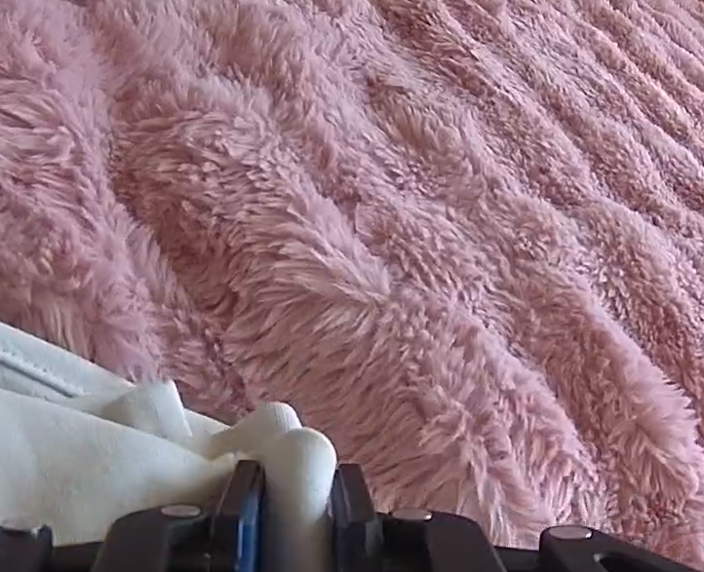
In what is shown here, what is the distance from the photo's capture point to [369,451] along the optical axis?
0.194m

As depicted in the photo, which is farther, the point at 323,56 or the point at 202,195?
the point at 323,56

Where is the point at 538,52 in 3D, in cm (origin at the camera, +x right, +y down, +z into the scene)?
(12.4, -15.3, 44.9)

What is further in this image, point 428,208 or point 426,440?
point 428,208

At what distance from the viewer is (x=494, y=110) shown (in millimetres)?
357

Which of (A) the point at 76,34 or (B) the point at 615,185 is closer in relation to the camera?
(A) the point at 76,34

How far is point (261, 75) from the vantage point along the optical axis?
0.940 feet

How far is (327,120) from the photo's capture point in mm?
279

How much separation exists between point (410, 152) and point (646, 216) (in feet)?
0.447

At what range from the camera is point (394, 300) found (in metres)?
0.220

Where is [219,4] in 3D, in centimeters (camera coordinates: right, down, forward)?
(-5.9, -12.9, 31.0)

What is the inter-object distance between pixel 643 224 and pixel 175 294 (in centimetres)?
22.4

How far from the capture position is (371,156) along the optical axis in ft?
0.910

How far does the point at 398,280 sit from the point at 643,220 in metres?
0.158

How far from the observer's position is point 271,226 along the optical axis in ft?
0.717

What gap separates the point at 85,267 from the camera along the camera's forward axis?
18.4 centimetres

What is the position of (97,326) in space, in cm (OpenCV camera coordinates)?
(-6.5, 1.0, 17.8)

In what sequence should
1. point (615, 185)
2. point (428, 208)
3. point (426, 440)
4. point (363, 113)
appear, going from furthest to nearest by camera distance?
point (615, 185)
point (363, 113)
point (428, 208)
point (426, 440)

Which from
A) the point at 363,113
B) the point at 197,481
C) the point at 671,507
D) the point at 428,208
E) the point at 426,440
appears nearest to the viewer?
the point at 197,481

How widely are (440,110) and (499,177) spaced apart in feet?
0.151

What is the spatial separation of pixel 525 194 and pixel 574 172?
0.199ft

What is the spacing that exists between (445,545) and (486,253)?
0.179 m

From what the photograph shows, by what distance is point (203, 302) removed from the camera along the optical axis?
0.661ft
